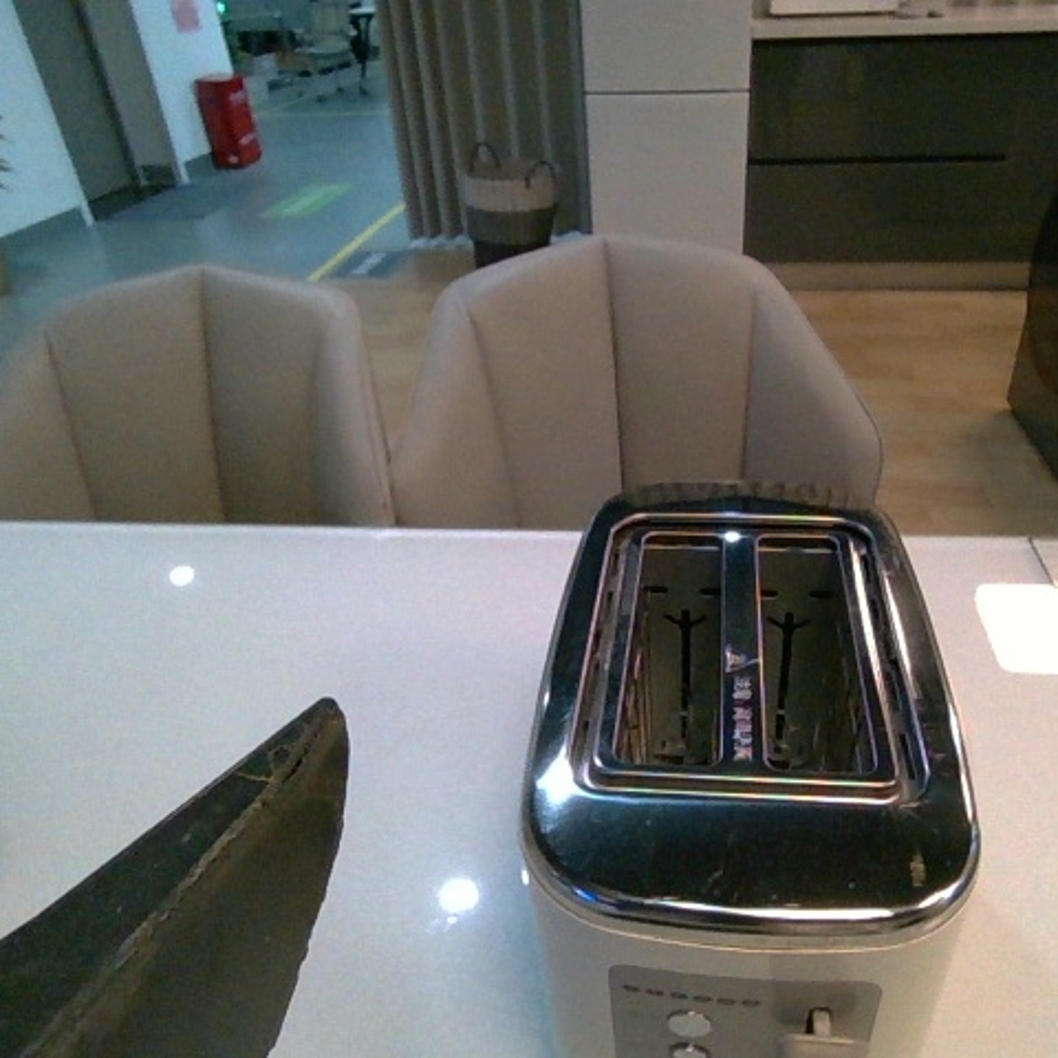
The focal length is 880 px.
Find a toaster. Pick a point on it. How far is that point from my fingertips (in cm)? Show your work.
Where the fingertips would meet: at (703, 736), depth ≈ 10.0 cm
Toaster: at (750, 816), depth ≈ 27.9 cm
Forward = object depth − fingertip depth = 27.9 − 10.0 = 17.9 cm
Right of the fingertips ≈ 2.9 cm
Down from the fingertips ≈ 6.6 cm
Total distance = √(forward² + right² + down²) = √(17.9² + 2.9² + 6.6²) = 19.3 cm
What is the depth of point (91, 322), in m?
0.876
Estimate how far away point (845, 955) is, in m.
0.255
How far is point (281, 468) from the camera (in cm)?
88.3
